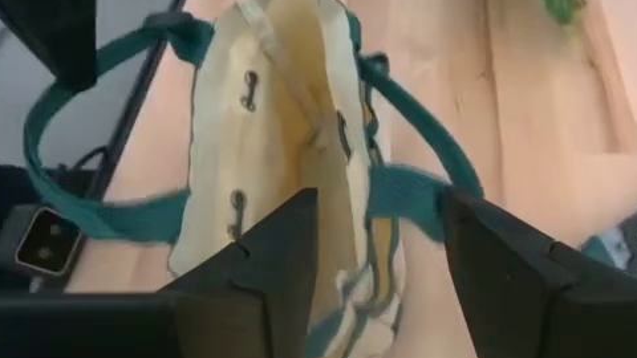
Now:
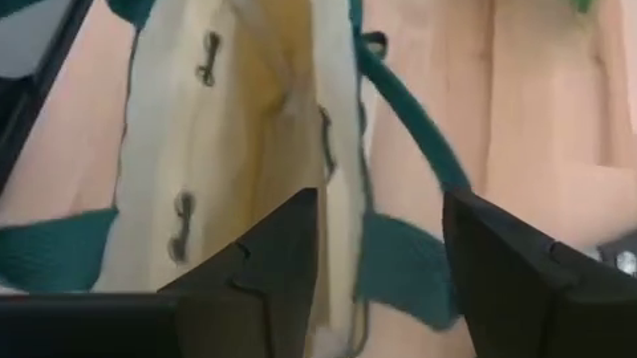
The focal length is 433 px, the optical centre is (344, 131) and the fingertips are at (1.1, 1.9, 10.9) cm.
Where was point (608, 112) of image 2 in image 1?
[608, 106]
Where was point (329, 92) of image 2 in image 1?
[341, 96]
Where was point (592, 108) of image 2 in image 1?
[593, 104]
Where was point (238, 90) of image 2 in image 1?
[275, 119]
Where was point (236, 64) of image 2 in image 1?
[272, 98]
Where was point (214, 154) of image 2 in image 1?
[259, 164]
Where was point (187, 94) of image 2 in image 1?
[235, 116]
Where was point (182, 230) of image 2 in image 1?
[237, 218]
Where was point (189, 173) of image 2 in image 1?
[240, 176]
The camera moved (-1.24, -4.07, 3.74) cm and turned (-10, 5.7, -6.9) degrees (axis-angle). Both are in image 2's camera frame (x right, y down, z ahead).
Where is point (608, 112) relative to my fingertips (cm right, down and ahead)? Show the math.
In image 1: (608, 106)
Lens distortion: small
Without the rotation = (608, 106) rotated by (10, -5.7, 6.9) degrees = (562, 61)
Parallax in y = 61 - 112 = -51 px
Pixels from centre = 61 - 131 = -70 px
Depth = (focal length * move down - pixels from centre * move ahead) / parallax = (433 * (-4.07) - (-70) * 3.74) / (-51) = (-1762.31 - (-261.8)) / (-51) = -1500.51 / (-51) = 29.4 cm
Right of the camera: about 18.1 cm
Down from the camera: about -1.3 cm
Offset = (right, down, depth) - fingertips = (18.1, -1.3, 29.4) - (1.1, 1.9, 10.9) = (17.0, -3.2, 18.5) cm
Is that point where the fingertips would close? no
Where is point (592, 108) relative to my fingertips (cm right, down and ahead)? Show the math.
In image 1: (593, 104)
Lens distortion: small
Without the rotation = (593, 104) rotated by (10, -5.7, 6.9) degrees = (549, 57)
Parallax in y = 57 - 108 = -51 px
Pixels from centre = 57 - 131 = -74 px
Depth = (focal length * move down - pixels from centre * move ahead) / parallax = (433 * (-4.07) - (-74) * 3.74) / (-51) = (-1762.31 - (-276.76)) / (-51) = -1485.55 / (-51) = 29.1 cm
Right of the camera: about 16.9 cm
Down from the camera: about -1.6 cm
Offset = (right, down, depth) - fingertips = (16.9, -1.6, 29.1) - (1.1, 1.9, 10.9) = (15.8, -3.5, 18.2) cm
Is that point where the fingertips would close? no
